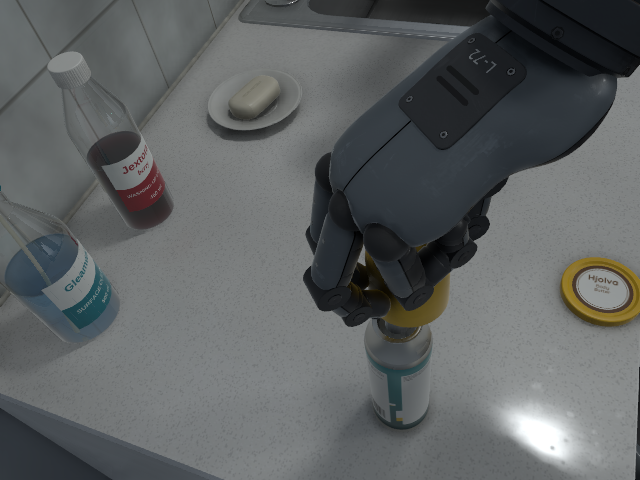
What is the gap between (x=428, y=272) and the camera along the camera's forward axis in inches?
9.64

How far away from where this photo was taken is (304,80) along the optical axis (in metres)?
0.76

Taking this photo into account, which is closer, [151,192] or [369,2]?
[151,192]

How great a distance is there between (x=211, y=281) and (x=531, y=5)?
1.476 feet

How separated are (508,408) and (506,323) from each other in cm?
8.0

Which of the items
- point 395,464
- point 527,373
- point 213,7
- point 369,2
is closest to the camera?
point 395,464

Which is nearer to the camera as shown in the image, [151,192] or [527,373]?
[527,373]

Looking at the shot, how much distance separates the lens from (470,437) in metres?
0.44

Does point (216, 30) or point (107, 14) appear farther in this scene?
point (216, 30)

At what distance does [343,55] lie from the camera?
787 millimetres

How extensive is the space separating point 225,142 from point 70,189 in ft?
0.63

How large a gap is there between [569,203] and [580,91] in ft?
1.40

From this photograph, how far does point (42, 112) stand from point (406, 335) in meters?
0.47

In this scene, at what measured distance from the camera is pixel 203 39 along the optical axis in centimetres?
83.9

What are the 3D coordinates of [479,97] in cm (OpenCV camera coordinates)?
(5.6, -5.0, 19.5)

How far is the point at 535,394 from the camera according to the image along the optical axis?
1.500 ft

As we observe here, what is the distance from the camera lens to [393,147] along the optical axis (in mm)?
211

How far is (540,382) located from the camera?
46.3cm

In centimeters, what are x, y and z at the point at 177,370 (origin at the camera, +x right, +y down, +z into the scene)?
(-13.3, 12.2, 51.4)

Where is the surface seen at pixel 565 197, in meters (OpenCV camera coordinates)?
(0.258, -0.045, 0.579)

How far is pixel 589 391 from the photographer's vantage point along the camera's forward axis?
0.45 meters

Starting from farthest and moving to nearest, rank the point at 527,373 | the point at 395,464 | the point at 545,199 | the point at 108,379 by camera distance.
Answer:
the point at 545,199, the point at 108,379, the point at 527,373, the point at 395,464

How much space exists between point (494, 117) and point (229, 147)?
540 mm
